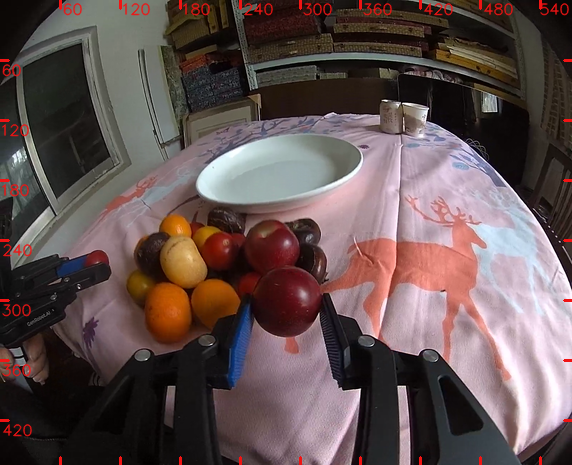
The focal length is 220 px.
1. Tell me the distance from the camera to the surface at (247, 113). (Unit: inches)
49.0in
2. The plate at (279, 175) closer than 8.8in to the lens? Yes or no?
No
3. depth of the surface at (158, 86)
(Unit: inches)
43.1in
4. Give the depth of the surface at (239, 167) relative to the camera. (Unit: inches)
15.2in
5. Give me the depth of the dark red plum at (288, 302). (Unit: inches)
4.0in
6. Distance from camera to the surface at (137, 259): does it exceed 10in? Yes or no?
No
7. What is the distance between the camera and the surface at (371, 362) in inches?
2.4in
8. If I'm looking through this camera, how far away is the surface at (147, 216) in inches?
13.2in
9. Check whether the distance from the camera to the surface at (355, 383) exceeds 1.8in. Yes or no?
Yes
